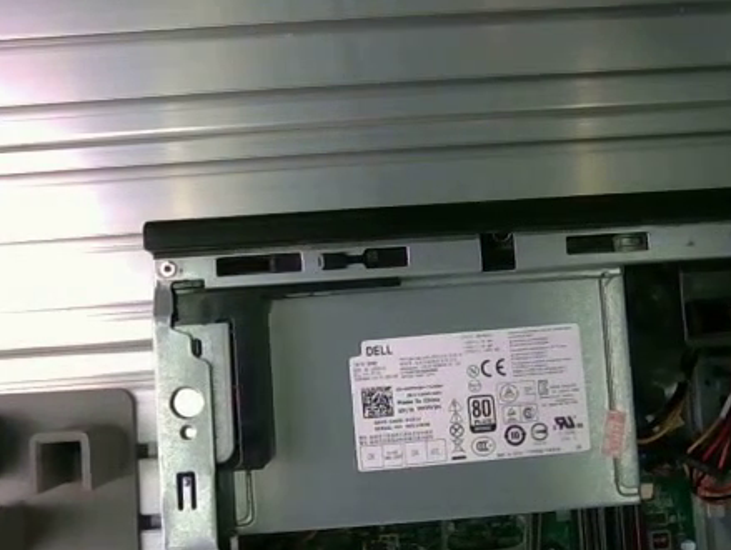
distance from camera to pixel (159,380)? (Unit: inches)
7.8 inches
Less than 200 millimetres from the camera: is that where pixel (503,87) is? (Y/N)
N
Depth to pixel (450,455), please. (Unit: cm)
21.3 centimetres
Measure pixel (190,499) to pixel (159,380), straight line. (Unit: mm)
37 millimetres
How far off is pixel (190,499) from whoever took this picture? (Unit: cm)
19.3 centimetres
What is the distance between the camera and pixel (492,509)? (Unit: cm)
21.1 centimetres
